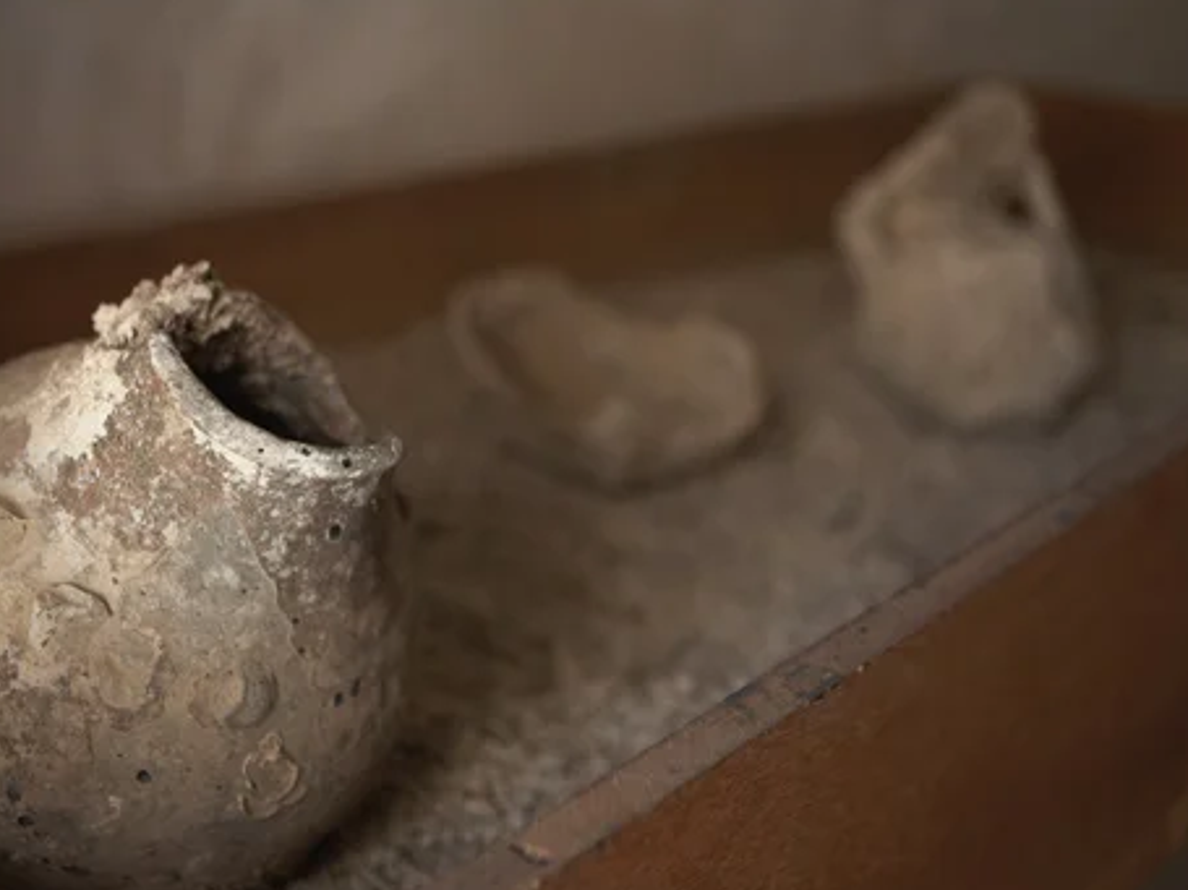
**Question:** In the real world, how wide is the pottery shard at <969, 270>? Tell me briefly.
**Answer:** My estimate is 118 millimetres.

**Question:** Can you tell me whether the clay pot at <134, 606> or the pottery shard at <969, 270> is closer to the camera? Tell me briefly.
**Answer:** The clay pot, it seems.

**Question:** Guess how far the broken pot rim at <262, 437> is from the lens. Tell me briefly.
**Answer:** I'd estimate 725 millimetres.

